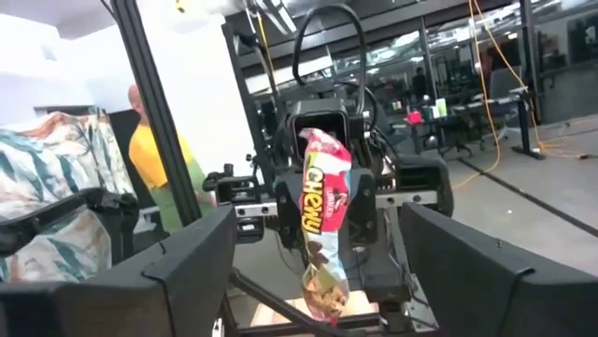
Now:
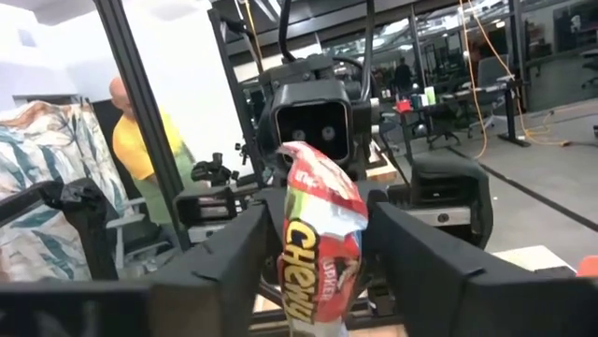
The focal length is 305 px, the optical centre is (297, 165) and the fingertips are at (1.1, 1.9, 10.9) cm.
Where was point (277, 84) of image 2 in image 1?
[290, 103]
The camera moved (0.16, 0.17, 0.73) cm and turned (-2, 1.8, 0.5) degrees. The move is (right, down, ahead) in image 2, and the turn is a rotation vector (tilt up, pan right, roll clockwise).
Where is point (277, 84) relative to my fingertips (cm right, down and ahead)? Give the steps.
Match in image 1: (290, 103)
Lens distortion: small
Corrected for the turn = (290, 103) rotated by (2, -1.8, -0.5) degrees = (280, 92)
Disparity in y = 92 - 84 = 8 px, too small to triangulate
Depth by eye ≈ 23.6 cm
Right of the camera = (x - centre x) · depth / focal length = (277 - 297) · 23.6 / 305 = -1.5 cm
Down from the camera = (y - centre y) · depth / focal length = (84 - 165) · 23.6 / 305 = -6.3 cm
Offset = (right, down, depth) - fingertips = (-1.5, -6.3, 23.6) - (1.1, 1.9, 10.9) = (-2.6, -8.2, 12.7) cm
Between the fingers? no
